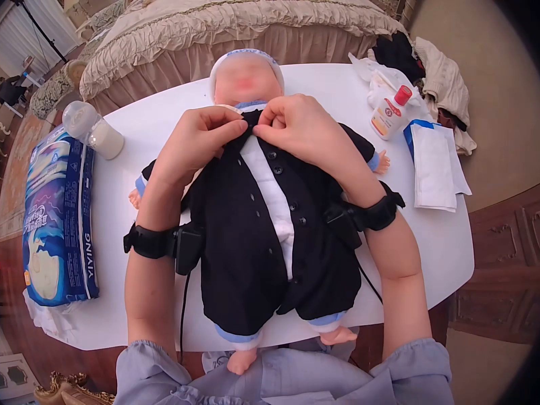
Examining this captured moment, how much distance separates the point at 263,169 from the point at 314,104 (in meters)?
0.095

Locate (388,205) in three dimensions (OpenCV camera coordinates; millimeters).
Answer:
(131, 3, 201)

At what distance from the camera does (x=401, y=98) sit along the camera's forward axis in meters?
0.263

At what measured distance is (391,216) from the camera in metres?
0.211

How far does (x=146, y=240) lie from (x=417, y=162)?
44.9 cm

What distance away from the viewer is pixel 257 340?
245 mm

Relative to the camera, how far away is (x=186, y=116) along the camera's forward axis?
0.659ft

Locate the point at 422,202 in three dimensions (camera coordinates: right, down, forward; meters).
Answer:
(0.277, -0.001, 0.296)

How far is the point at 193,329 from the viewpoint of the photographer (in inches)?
11.33

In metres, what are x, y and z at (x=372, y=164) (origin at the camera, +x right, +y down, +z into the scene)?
(0.174, -0.062, 0.312)

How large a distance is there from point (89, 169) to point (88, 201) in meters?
0.076

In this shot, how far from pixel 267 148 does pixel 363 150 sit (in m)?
0.178

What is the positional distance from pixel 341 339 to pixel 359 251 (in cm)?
14.6

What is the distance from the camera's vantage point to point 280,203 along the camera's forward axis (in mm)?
231

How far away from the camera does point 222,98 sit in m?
0.277

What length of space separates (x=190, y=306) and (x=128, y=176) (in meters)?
0.277

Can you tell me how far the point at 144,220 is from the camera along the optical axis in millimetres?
193

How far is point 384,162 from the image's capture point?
1.083ft
